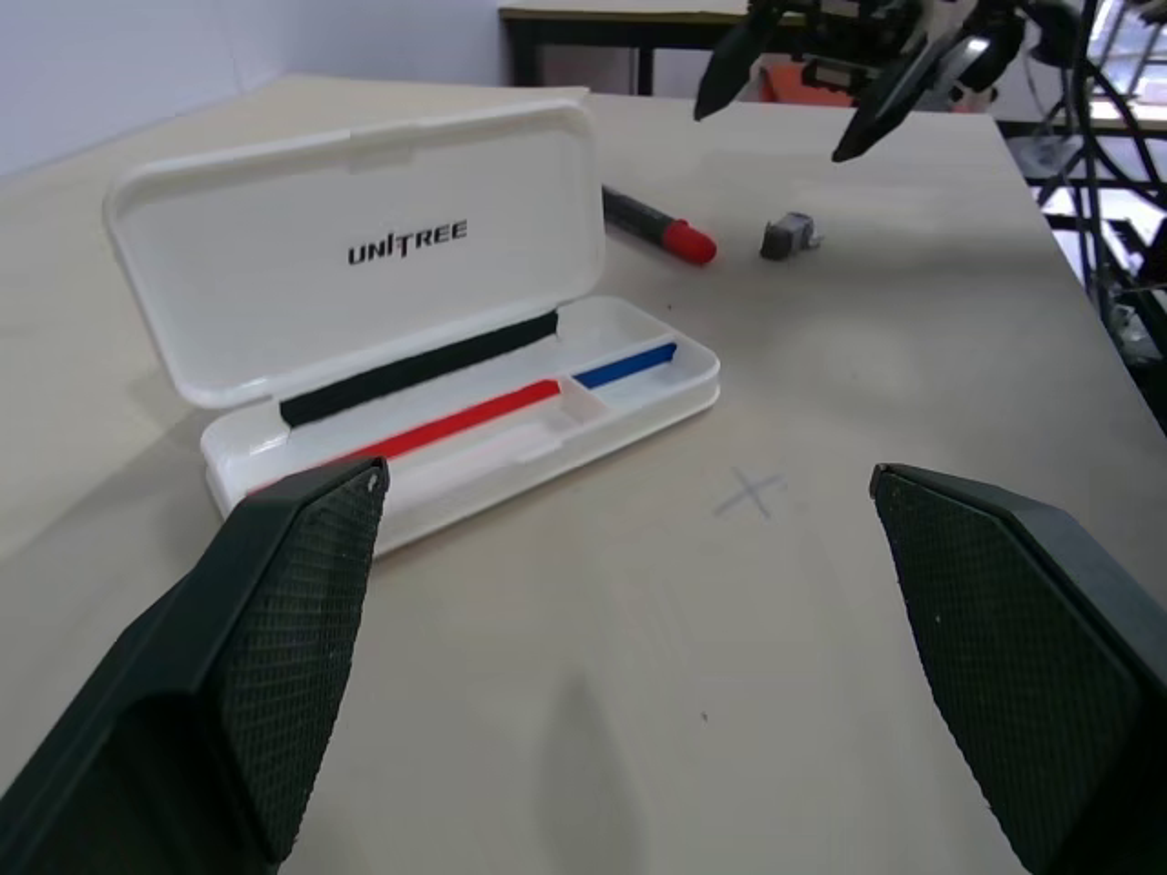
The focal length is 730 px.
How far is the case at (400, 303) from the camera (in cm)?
28.5
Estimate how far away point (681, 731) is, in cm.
17.8
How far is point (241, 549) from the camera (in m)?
0.069
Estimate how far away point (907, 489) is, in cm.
9.6
